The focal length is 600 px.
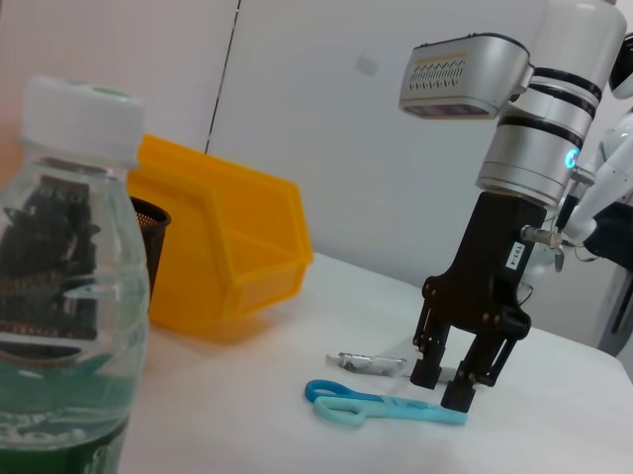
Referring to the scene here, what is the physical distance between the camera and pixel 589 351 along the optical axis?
708mm

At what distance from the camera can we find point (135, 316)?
0.182 meters

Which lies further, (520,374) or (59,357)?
(520,374)

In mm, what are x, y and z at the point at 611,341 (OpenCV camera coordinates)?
(898, 304, 1813)

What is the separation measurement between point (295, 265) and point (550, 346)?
0.350 meters

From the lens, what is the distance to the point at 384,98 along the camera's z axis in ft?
2.647

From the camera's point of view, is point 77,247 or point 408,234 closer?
point 77,247

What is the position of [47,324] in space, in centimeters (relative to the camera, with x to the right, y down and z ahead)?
(-6.9, 2.3, 16.1)

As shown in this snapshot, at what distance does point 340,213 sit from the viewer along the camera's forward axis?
84.7 centimetres

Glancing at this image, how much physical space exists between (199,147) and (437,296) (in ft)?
1.728

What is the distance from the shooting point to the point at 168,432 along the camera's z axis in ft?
1.088

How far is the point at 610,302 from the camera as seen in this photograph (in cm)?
186.9

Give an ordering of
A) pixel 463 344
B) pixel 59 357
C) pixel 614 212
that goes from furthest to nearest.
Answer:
pixel 614 212 → pixel 463 344 → pixel 59 357

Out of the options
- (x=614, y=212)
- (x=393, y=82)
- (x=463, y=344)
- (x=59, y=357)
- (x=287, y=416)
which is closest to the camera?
(x=59, y=357)

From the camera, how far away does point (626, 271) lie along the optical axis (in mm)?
1824

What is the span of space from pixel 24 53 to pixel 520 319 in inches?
17.75

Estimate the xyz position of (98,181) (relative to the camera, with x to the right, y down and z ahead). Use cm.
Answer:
(-5.8, -1.6, 16.6)

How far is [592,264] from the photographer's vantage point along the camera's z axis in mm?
2034

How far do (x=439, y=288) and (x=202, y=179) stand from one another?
25.4 centimetres

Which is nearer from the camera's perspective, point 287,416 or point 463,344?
point 287,416

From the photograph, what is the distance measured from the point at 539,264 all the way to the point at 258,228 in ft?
4.749

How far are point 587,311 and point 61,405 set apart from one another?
2165 mm

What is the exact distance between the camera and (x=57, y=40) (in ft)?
1.798
